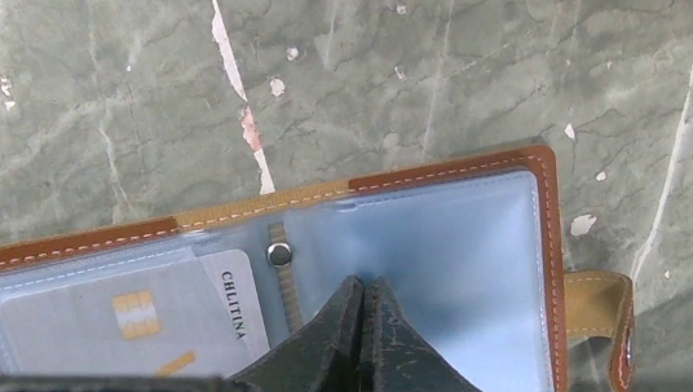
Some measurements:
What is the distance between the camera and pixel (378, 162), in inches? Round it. Maybe 6 inches.
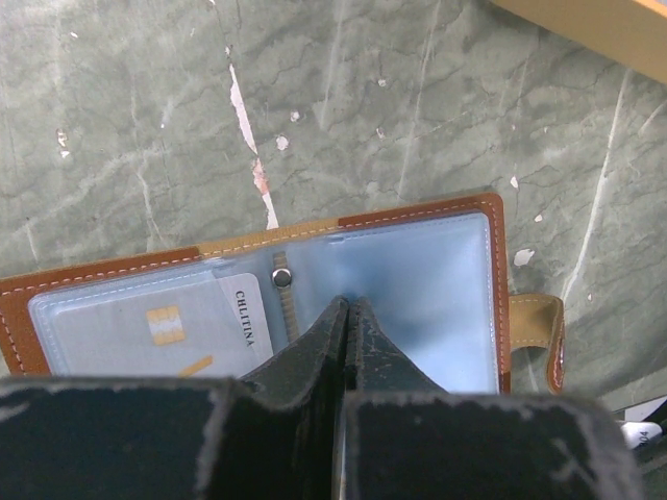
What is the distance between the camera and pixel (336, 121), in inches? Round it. Maybe 5 inches.
